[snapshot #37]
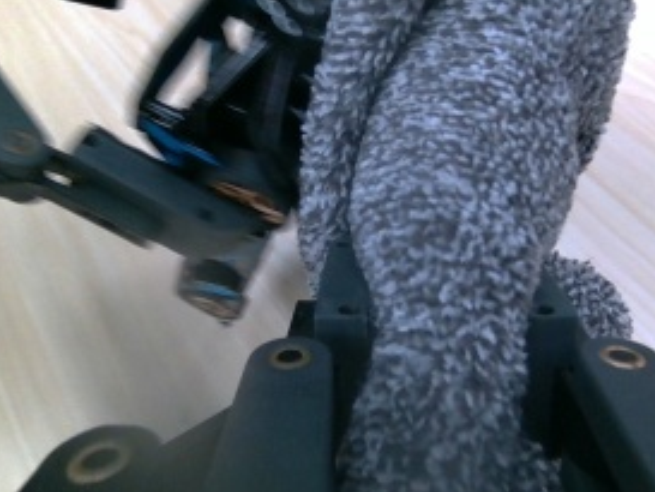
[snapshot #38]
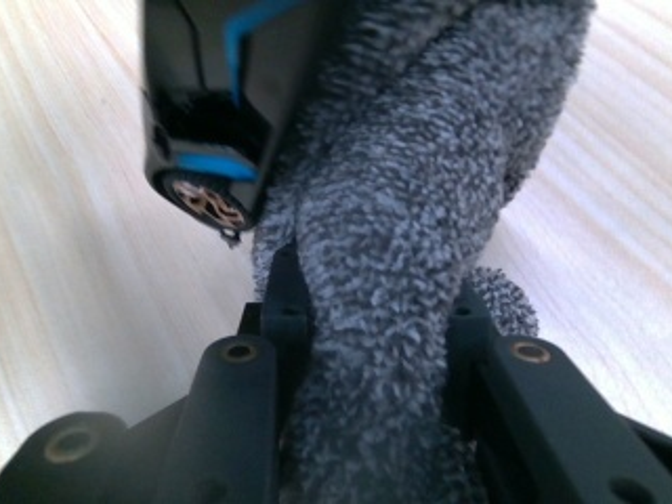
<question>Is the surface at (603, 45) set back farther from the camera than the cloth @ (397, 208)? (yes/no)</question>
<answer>Yes.</answer>
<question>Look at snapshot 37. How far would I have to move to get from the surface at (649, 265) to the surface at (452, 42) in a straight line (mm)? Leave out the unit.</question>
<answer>190</answer>
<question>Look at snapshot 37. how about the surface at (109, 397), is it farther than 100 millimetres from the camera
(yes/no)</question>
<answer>Yes.</answer>
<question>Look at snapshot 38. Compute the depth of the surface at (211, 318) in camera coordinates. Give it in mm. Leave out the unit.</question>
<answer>165</answer>
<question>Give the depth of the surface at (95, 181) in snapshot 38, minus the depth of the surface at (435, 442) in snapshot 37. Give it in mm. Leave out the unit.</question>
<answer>136</answer>
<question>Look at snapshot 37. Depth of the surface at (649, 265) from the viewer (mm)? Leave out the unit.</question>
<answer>218</answer>
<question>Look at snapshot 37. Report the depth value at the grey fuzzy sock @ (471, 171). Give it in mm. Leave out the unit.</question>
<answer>73</answer>
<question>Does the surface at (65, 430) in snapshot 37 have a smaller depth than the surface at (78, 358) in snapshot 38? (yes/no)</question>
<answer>No.</answer>
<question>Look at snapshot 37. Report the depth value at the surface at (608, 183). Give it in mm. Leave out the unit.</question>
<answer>240</answer>
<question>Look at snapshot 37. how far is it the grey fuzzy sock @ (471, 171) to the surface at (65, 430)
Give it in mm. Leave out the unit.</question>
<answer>239</answer>
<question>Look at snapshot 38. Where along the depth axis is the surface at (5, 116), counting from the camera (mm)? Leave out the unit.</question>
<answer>227</answer>
